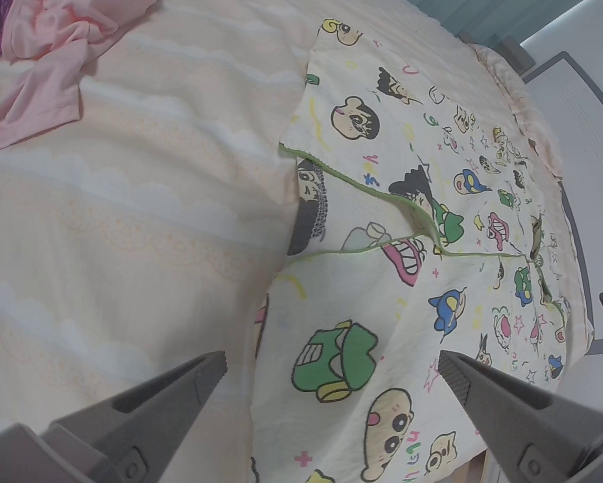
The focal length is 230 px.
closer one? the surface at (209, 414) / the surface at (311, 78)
The surface at (209, 414).
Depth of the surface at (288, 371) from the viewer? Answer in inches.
Roughly 3.7 inches.
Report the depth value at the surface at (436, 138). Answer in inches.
Roughly 7.8 inches.
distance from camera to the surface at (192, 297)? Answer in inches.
Roughly 4.1 inches.
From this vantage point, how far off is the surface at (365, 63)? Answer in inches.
Roughly 7.9 inches.
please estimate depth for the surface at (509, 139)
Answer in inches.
Roughly 15.3 inches.
